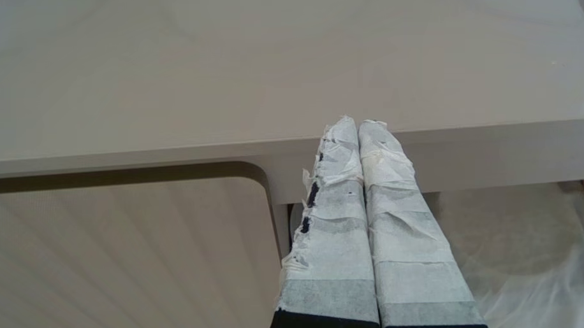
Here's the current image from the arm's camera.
I'm trying to figure out if the spot at pixel column 481, row 155 or the spot at pixel column 146, row 314 is closer to the camera. Which? Format: JSON
Answer: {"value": "spot at pixel column 481, row 155"}
please estimate depth for the spot at pixel column 190, row 131
(Unit: mm) Format: JSON
Answer: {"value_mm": 302}
From the camera, how far is the spot at pixel column 327, row 55? (Unit: mm) Format: JSON
Answer: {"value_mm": 347}
Let me check the distance from the spot at pixel column 327, row 55 to the spot at pixel column 190, row 131. (Unit: mm) Format: JSON
Answer: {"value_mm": 131}
